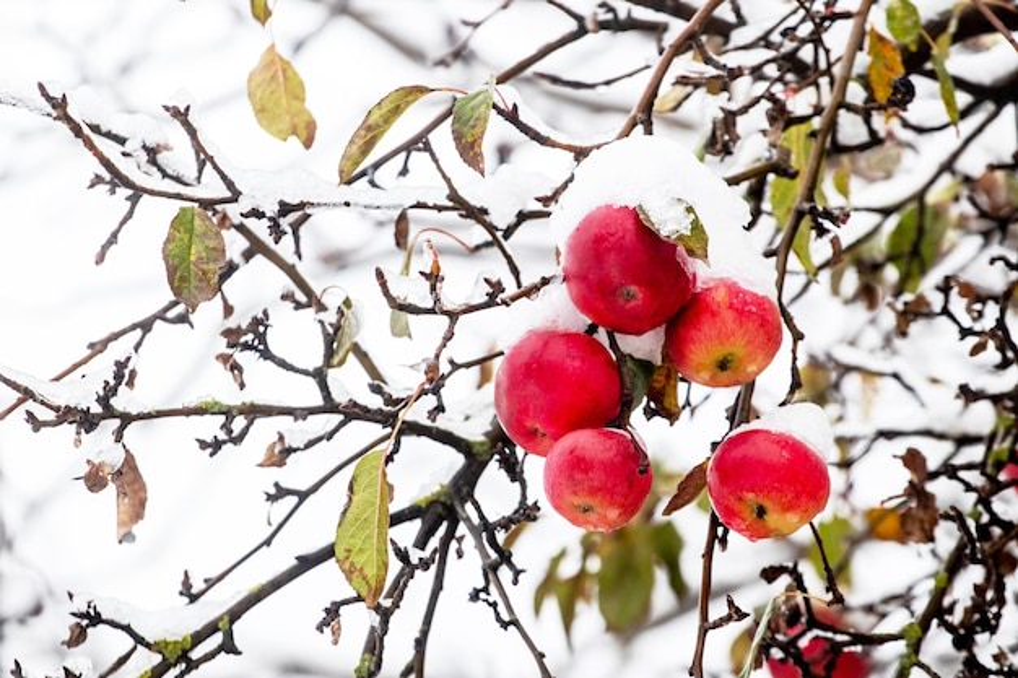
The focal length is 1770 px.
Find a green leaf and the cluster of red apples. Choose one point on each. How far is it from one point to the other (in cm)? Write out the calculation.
Green leaf: at (366, 529), depth ≈ 87.6 cm
Cluster of red apples: at (592, 384), depth ≈ 85.1 cm
Offset across the image ≈ 13.2 cm
Depth offset = 87.6 - 85.1 = 2.5 cm
Total distance = √(offset across the image² + depth offset²) = √(13.2² + 2.5²) = 13.4 cm
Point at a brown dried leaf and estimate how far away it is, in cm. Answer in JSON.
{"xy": [129, 496], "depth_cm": 97.0}
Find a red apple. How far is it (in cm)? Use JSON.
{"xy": [623, 272], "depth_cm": 81.8}
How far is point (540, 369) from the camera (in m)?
0.85
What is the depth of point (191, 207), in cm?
95.0
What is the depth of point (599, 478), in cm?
83.3
